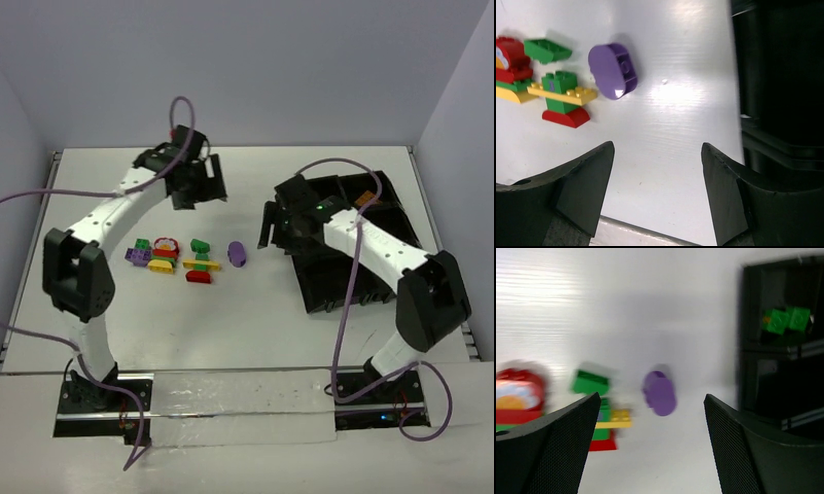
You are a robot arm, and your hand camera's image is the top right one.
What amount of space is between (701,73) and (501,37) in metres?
0.289

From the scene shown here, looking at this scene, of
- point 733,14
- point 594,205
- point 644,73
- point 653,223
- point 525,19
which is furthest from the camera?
point 653,223

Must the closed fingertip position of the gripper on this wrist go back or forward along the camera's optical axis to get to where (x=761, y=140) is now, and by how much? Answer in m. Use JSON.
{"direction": "forward", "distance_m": 0.025}

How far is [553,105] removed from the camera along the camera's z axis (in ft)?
0.918

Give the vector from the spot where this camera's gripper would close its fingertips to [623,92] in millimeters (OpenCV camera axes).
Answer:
(-41, -53, 80)

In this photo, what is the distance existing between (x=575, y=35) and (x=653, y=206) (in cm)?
28.5

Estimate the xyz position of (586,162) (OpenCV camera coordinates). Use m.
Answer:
(-0.039, 0.021, 0.101)

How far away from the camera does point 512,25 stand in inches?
11.24

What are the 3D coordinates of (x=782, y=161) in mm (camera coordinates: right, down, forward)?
(93, 31, 156)

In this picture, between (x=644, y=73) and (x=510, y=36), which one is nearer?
(x=644, y=73)

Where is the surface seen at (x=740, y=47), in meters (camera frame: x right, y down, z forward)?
(0.064, -0.062, 0.168)

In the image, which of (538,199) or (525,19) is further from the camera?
(525,19)

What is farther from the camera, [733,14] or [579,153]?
[579,153]

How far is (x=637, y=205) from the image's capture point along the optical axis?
0.354 meters

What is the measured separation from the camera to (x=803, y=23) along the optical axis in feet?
0.560

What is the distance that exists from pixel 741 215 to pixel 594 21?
0.254 meters

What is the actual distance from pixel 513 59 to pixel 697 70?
0.840ft

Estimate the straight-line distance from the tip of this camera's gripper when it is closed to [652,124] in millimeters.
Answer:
124

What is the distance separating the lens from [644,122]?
276 millimetres

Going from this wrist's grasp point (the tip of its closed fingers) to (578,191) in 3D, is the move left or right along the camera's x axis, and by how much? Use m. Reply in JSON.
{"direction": "left", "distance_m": 0.034}

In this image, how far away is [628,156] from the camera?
12.29 inches

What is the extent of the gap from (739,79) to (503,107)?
16.50 inches

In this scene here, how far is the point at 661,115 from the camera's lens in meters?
0.261

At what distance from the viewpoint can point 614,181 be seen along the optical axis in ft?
1.144

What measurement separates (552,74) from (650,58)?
5.43 inches

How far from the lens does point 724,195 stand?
9.2 centimetres

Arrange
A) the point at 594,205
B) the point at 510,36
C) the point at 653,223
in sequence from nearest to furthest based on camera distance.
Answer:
the point at 594,205
the point at 510,36
the point at 653,223
